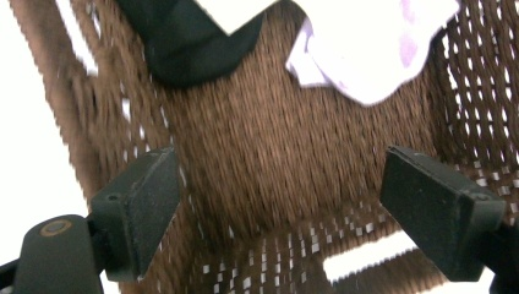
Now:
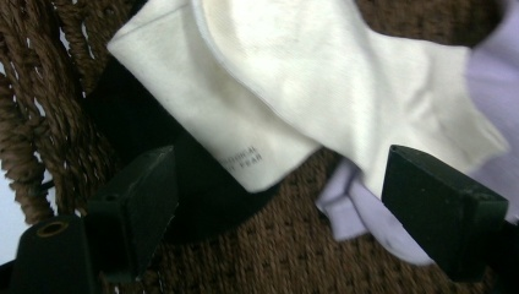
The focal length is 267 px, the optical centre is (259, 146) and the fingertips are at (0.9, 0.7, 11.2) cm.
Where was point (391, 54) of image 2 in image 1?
out of view
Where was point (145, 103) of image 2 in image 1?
out of view
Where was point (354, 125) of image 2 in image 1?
out of view
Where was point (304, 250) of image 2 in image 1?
[282, 110]
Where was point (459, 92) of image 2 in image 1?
out of view
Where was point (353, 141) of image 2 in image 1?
out of view
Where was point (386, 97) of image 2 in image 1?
out of view
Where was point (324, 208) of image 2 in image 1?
[293, 69]
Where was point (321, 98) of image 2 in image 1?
out of view
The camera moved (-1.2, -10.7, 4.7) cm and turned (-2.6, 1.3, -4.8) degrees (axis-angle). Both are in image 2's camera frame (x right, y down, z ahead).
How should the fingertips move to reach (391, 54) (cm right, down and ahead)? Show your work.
In image 1: out of view, so can't triangulate
Estimated depth ≈ 14.5 cm
Right of the camera = (x - centre x) × depth / focal length = (391 - 259) × 14.5 / 267 = 7.2 cm
Down from the camera = (y - centre y) × depth / focal length = (54 - 146) × 14.5 / 267 = -5.0 cm
From the fingertips = (right, down, depth) - fingertips = (7.2, -5.0, 14.5) - (0.9, 0.7, 11.2) = (6.3, -5.7, 3.3) cm
Would closing now pinch that exact spot? no
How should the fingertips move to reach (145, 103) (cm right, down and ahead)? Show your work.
In image 1: out of view, so can't triangulate
Estimated depth ≈ 13.7 cm
Right of the camera = (x - centre x) × depth / focal length = (145 - 259) × 13.7 / 267 = -5.8 cm
Down from the camera = (y - centre y) × depth / focal length = (103 - 146) × 13.7 / 267 = -2.2 cm
From the fingertips = (right, down, depth) - fingertips = (-5.8, -2.2, 13.7) - (0.9, 0.7, 11.2) = (-6.7, -2.9, 2.5) cm
Would closing now pinch that exact spot? no
